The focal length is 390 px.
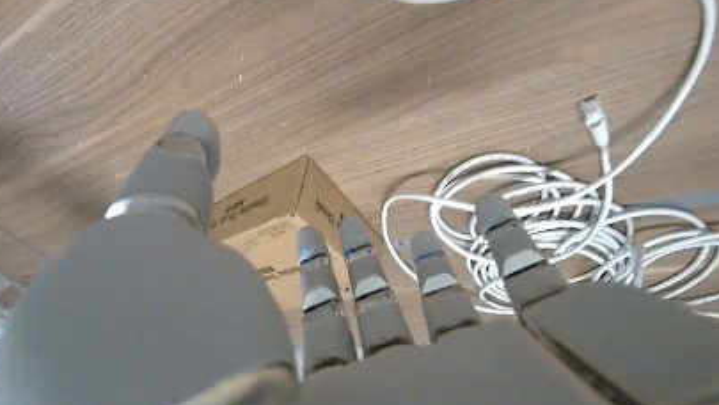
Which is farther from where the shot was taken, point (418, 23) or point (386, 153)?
point (386, 153)

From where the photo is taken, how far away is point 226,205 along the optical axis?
444 mm

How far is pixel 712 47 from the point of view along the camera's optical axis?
0.289 m

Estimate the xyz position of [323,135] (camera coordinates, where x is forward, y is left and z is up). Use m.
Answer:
(0.375, 0.035, 0.056)

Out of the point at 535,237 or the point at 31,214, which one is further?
the point at 31,214

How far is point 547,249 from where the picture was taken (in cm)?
41.9

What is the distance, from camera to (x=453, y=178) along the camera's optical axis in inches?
15.32

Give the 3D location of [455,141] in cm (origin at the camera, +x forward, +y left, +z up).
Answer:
(36.2, -7.9, 4.6)

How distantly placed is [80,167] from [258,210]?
0.842 ft

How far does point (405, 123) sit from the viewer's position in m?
0.356

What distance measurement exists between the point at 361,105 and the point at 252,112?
3.99 inches

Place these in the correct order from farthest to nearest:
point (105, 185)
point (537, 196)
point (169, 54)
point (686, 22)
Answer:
point (105, 185) > point (537, 196) > point (169, 54) > point (686, 22)

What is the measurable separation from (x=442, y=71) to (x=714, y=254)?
31.6 centimetres

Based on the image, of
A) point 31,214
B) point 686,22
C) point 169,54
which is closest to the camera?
point 686,22

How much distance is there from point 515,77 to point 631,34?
0.216 ft

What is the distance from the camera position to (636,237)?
1.343 feet

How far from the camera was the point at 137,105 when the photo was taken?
0.377 m

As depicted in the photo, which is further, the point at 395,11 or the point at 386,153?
the point at 386,153

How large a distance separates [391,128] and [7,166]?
0.506 metres

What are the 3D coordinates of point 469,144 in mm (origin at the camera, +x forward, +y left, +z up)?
(363, -91, 44)

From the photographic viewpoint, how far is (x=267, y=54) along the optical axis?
324 mm

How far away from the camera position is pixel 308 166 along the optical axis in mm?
391

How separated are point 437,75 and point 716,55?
167 mm
